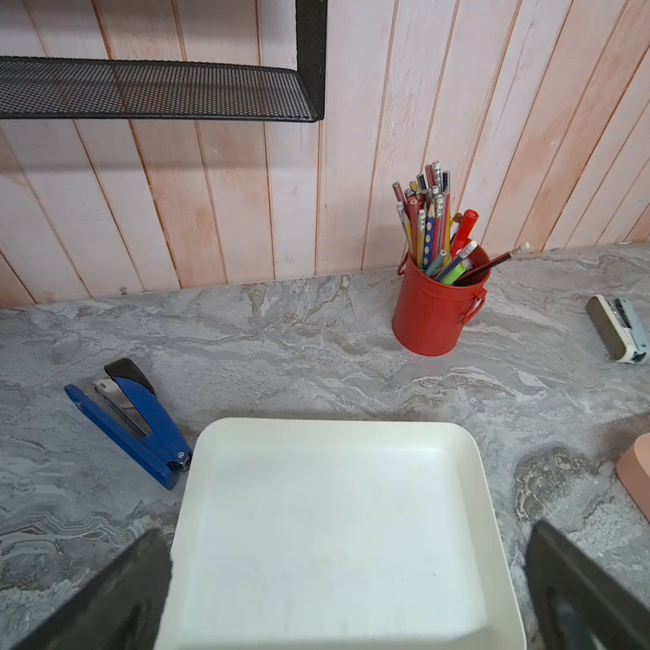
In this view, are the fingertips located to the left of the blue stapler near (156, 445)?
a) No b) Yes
a
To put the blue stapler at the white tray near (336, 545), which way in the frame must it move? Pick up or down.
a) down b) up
a
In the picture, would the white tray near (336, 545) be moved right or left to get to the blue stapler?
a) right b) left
b
